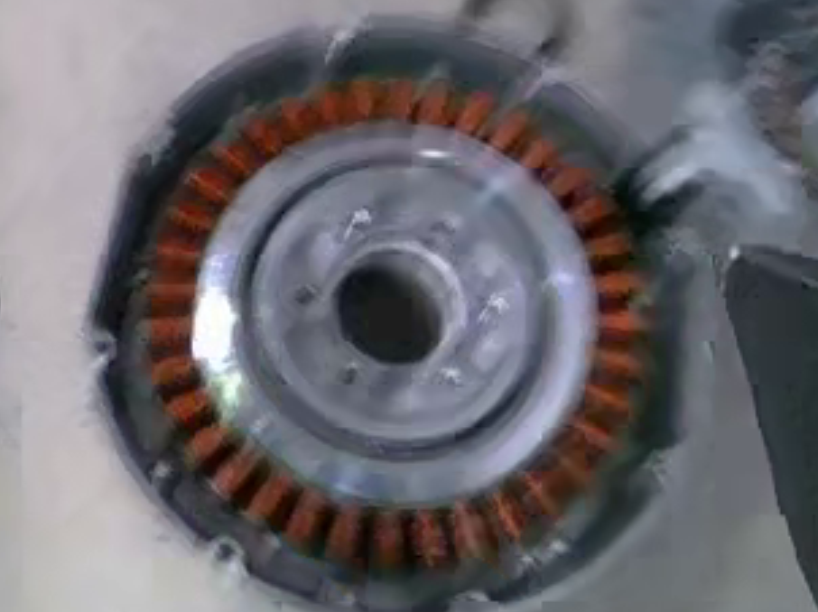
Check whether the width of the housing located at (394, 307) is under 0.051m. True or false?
false
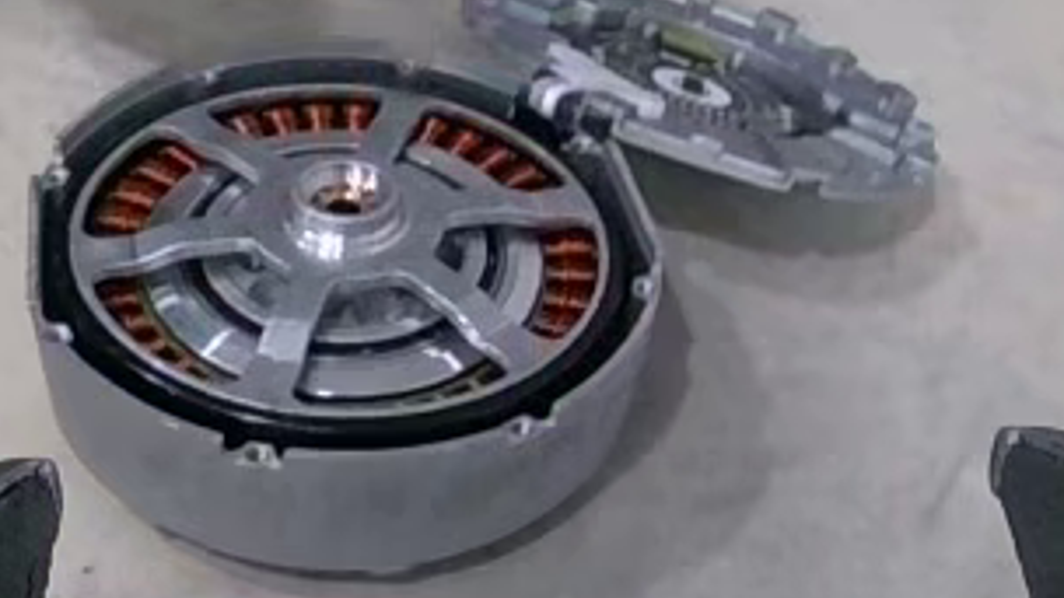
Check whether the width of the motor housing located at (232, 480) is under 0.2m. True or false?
true
